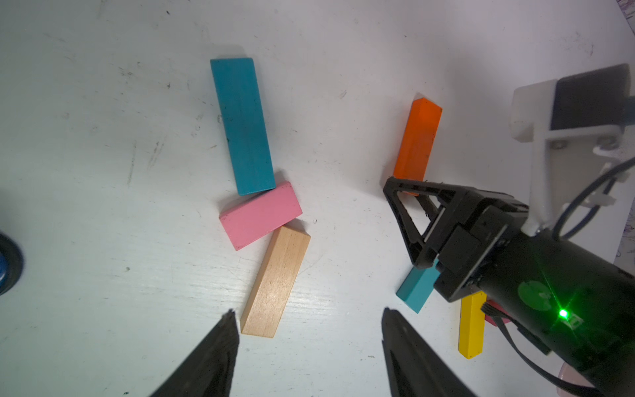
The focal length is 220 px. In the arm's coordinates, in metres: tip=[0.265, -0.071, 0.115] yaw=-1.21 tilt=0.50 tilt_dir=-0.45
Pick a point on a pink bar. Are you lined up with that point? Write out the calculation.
Pink bar: at (261, 214)
Where the gripper would land: (272, 247)
Offset right in the image ≈ -0.008 m
Offset up in the image ≈ 0.027 m
Image right, in the arm's axes = (cos(yaw), sin(yaw)) = (cos(-1.21), sin(-1.21)) = (0.353, -0.936)
Image up, in the arm's axes = (-sin(yaw), cos(yaw)) = (0.936, 0.353)
Move = offset right * image right + offset up * image up = -0.008 * (0.353, -0.936) + 0.027 * (0.936, 0.353) = (0.022, 0.017) m
Goal = tip + move = (0.265, -0.071) + (0.022, 0.017) = (0.287, -0.054) m
Length of the move = sqrt(0.022^2 + 0.017^2) = 0.028 m
Lined up (within 0.02 m)? 0.028 >= 0.02, so no
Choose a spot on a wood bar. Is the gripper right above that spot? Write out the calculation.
Wood bar: at (275, 282)
Where the gripper would land: (272, 247)
Offset right in the image ≈ 0.002 m
Offset up in the image ≈ -0.029 m
Image right, in the arm's axes = (cos(yaw), sin(yaw)) = (cos(-1.21), sin(-1.21)) = (0.353, -0.936)
Image up, in the arm's axes = (-sin(yaw), cos(yaw)) = (0.936, 0.353)
Move = offset right * image right + offset up * image up = 0.002 * (0.353, -0.936) + (-0.029) * (0.936, 0.353) = (-0.026, -0.012) m
Goal = tip + move = (0.265, -0.071) + (-0.026, -0.012) = (0.239, -0.083) m
Length of the move = sqrt((-0.026)^2 + (-0.012)^2) = 0.029 m
Lined up (within 0.02 m)? 0.029 >= 0.02, so no
